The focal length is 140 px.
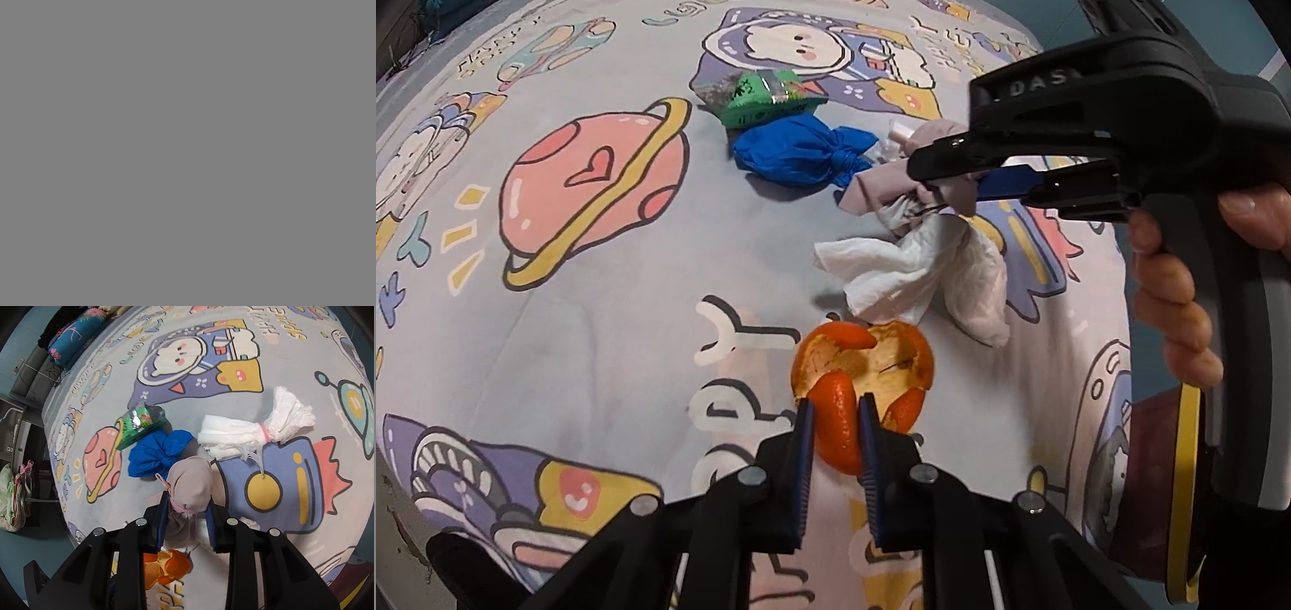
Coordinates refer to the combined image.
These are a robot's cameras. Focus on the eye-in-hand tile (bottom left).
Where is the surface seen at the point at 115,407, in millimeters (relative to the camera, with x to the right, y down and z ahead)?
(-160, -113, 277)

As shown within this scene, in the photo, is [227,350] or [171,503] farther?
[227,350]

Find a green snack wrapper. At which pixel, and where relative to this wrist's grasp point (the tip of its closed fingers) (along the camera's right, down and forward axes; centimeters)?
(138,423), offset (-6.6, -8.3, 5.3)

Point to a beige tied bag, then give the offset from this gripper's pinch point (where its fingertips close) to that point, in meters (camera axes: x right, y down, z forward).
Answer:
(189, 479), offset (0.001, -0.021, -0.026)

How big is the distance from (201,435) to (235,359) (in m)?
0.156

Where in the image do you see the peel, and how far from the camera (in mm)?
(168, 565), 127 mm

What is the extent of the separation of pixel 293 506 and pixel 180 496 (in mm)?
129

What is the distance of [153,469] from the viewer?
0.175 metres

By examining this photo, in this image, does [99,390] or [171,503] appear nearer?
[171,503]

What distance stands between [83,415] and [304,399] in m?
0.523

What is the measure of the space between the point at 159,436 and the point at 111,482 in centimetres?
13.1

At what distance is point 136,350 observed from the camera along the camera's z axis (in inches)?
12.35

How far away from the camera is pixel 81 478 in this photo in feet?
0.898

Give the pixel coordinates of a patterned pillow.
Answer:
(73,336)

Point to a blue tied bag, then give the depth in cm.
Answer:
(156, 453), 17.2 cm

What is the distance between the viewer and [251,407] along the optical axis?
0.543 feet

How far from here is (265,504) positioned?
0.138 m

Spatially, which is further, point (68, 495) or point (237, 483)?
point (68, 495)

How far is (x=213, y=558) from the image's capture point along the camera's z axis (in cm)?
14.2

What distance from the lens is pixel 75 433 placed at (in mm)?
339

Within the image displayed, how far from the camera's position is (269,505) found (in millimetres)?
135

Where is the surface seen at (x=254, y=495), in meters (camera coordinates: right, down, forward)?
(0.076, 0.042, 0.145)
